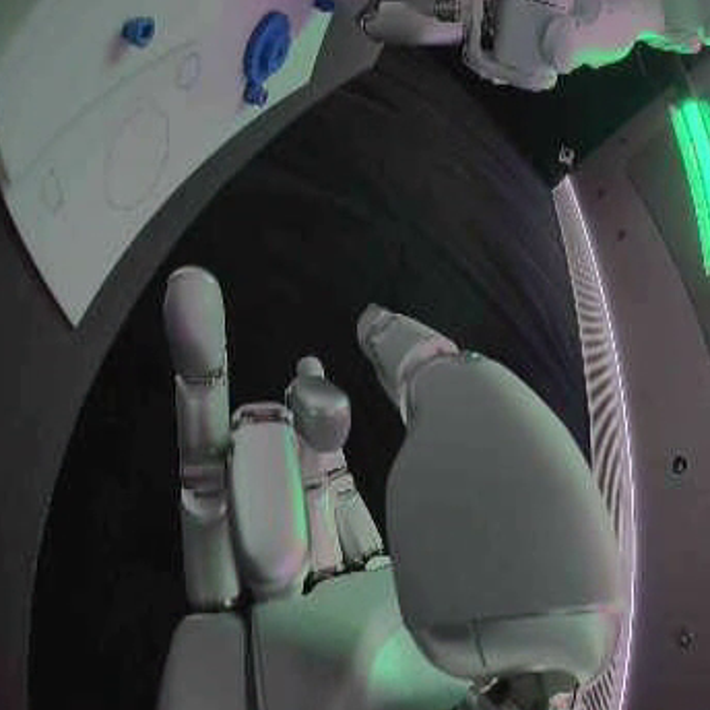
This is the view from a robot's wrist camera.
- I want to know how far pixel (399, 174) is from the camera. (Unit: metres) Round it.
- 1.13 metres or so.
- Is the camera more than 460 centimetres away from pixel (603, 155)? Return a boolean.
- false
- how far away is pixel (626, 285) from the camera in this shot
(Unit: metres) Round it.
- 1.37 metres from the camera.
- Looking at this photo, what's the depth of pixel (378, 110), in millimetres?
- Maybe 1284 millimetres.
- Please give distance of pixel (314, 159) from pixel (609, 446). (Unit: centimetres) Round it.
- About 178 centimetres apart.
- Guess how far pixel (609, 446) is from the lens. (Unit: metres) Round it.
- Roughly 1.05 metres from the viewpoint.
